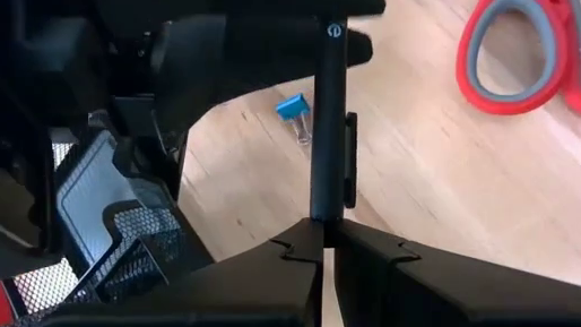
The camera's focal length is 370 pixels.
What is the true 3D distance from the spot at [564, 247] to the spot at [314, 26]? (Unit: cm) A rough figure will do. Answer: 14 centimetres
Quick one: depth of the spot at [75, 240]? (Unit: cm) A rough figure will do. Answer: 27 centimetres or so.
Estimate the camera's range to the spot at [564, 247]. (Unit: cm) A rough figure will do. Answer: About 15 centimetres.
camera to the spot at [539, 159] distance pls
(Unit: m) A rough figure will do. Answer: About 0.15 metres.
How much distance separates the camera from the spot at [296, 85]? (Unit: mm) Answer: Its depth is about 200 millimetres.
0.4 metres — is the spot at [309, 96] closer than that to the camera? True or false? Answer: true
